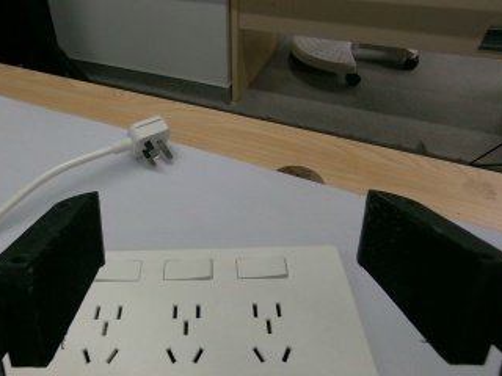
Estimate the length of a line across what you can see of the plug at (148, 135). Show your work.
Physical size ≈ 4.2 cm
Edges: (147, 119), (152, 165)
Size in the image = √((152 − 147)² + (165 − 119)²) = 46 px
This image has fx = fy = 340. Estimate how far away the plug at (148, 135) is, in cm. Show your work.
Depth = focal length × physical size / size in the image = 340 × 4.2 / 46 = 31.0 cm
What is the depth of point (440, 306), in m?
0.075
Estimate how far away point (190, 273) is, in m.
0.204
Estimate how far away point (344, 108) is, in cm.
145.4
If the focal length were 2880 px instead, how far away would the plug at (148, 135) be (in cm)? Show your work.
Depth = focal length × physical size / size in the image = 2880 × 4.2 / 46 = 263.0 cm
